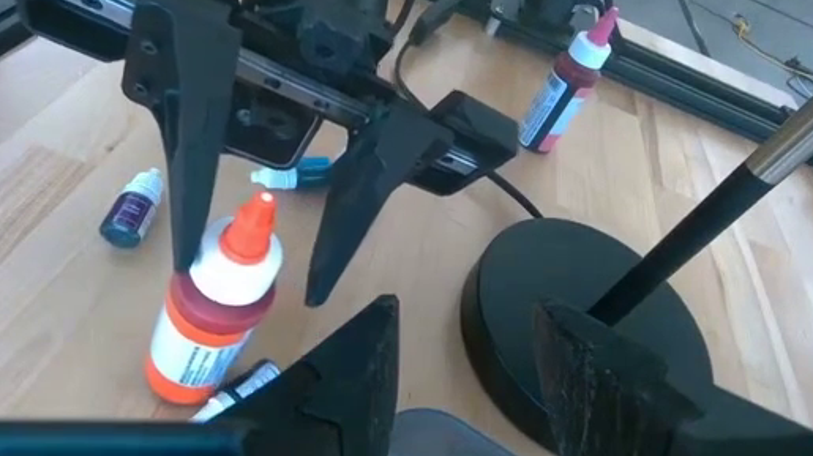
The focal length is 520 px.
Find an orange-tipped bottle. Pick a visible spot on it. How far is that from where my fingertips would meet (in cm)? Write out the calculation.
Where the fingertips would meet: at (465, 334), depth ~ 10.9 cm
Orange-tipped bottle: at (218, 300), depth ~ 16.5 cm
Ahead = object depth - fingertip depth = 16.5 - 10.9 = 5.6 cm
Right of the fingertips ~ -7.4 cm
Down from the fingertips ~ -0.1 cm
Distance = sqrt(ahead**2 + right**2 + down**2) = sqrt(5.6**2 + (-7.4)**2 + (-0.1)**2) = 9.3 cm
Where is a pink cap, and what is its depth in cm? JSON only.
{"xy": [600, 32], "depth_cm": 35.6}
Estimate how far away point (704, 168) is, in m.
0.50
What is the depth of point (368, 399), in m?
0.08
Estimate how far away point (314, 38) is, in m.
0.17
